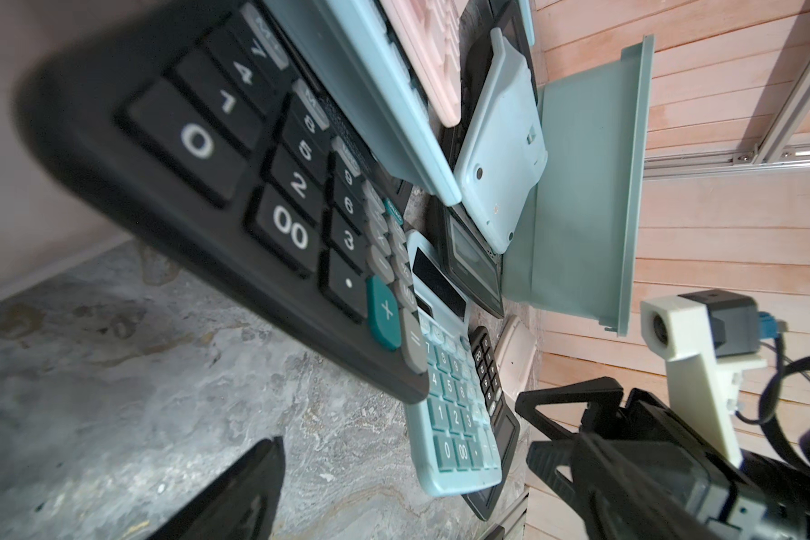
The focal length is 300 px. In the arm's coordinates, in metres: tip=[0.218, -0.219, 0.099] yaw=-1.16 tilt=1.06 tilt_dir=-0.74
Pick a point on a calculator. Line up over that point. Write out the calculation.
Calculator: at (182, 119)
Spot straight below the gripper: (268, 381)
Gap right in the picture ≈ -0.052 m
Gap up in the picture ≈ 0.079 m
Picture right, in the arm's axes = (cos(yaw), sin(yaw)) = (cos(-1.16), sin(-1.16)) = (0.399, -0.917)
Picture up, in the arm's axes = (-sin(yaw), cos(yaw)) = (0.917, 0.399)
Move = gap right × picture right + gap up × picture up = -0.052 × (0.399, -0.917) + 0.079 × (0.917, 0.399) = (0.052, 0.079) m
Goal = tip + move = (0.218, -0.219) + (0.052, 0.079) = (0.270, -0.140) m
Distance to move = √(0.052² + 0.079²) = 0.095 m
Lined up already (within 0.02 m)? 0.095 ≥ 0.02, so no
